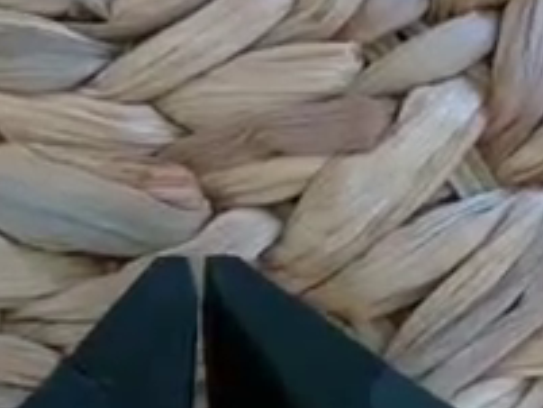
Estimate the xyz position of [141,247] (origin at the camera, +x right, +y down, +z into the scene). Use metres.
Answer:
(-0.020, 0.007, 0.132)

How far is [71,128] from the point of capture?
13.1cm

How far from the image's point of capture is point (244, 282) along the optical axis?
0.317ft

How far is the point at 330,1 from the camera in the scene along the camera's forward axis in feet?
0.458

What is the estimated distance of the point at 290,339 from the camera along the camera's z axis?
3.25 inches

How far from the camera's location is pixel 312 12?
5.49 inches

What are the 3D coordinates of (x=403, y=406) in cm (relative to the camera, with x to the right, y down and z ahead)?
(1.0, 1.5, 7.1)

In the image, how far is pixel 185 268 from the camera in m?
0.101

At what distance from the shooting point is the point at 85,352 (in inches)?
2.99

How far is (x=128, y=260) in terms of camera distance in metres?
0.132

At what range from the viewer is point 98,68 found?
133mm
